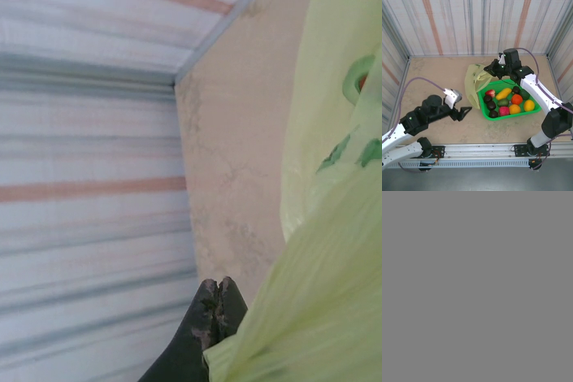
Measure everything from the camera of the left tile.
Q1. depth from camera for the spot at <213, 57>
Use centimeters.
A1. 59.9

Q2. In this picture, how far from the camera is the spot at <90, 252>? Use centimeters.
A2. 71.8

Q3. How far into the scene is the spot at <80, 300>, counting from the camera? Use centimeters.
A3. 69.7

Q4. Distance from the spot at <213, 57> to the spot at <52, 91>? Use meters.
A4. 0.374

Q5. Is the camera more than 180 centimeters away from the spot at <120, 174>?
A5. no

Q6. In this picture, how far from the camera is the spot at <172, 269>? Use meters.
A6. 0.788

